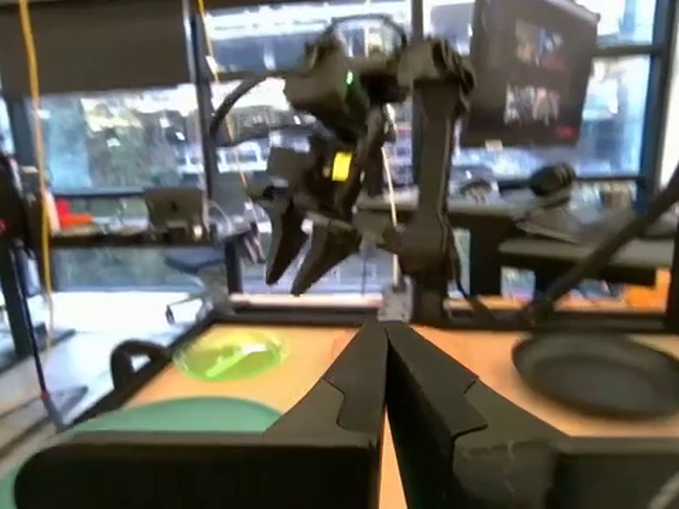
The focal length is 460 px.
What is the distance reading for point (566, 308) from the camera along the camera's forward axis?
2.444 feet

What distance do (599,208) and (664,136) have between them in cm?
224.3

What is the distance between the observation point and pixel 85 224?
2.197 meters

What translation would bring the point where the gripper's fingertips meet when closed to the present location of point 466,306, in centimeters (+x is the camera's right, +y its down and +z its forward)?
(20.2, 6.6, 65.6)

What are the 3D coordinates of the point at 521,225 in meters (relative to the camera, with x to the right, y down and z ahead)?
(0.419, -0.067, 1.055)

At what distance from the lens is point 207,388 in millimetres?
557

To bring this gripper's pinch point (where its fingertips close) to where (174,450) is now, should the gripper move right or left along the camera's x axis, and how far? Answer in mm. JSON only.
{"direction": "left", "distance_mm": 22}

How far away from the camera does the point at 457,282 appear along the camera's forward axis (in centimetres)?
71.2

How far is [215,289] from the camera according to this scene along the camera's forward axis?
285.0cm

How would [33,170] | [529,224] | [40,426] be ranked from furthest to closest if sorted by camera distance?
[33,170]
[40,426]
[529,224]

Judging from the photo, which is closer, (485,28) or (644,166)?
(485,28)

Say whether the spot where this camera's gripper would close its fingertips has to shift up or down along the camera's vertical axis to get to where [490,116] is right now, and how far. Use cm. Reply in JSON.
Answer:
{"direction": "up", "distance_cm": 32.8}

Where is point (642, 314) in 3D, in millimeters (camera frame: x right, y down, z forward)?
(475, 94, 711)

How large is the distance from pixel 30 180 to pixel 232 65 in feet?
4.984

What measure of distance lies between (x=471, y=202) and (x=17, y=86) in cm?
340.2

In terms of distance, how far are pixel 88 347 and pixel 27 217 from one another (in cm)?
93.0

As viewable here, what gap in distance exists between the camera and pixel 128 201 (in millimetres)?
3380

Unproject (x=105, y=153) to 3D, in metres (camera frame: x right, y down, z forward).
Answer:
(-1.716, -0.741, 3.337)

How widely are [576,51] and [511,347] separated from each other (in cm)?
95.0

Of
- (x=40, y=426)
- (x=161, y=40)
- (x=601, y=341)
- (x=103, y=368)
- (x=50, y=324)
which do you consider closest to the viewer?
(x=601, y=341)

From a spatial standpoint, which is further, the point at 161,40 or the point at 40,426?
the point at 161,40

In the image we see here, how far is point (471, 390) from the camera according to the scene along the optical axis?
6.9 centimetres

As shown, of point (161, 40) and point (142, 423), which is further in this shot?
point (161, 40)

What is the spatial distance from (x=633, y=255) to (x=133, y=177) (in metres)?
3.282

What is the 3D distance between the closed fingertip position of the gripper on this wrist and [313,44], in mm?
377

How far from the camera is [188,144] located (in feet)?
10.781

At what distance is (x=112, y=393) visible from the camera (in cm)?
52.9
